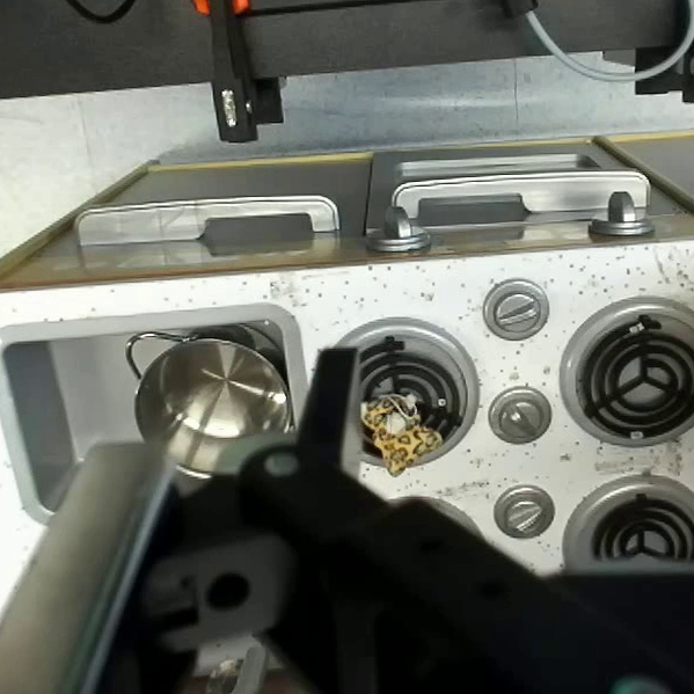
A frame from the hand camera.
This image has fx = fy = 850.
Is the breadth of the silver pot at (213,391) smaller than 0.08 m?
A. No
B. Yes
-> A
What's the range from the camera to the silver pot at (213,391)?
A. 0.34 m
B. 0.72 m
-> B
